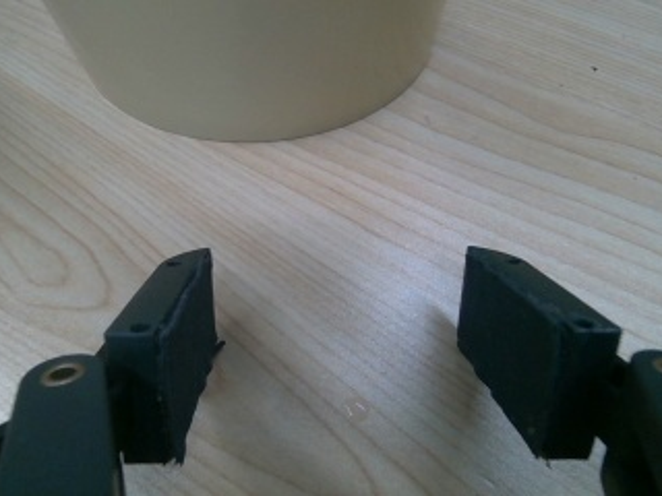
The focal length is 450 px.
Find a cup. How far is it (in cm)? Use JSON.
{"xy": [222, 69], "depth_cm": 11.7}
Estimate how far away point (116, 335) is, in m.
0.061
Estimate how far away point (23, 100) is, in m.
0.151
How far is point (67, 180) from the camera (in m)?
0.133
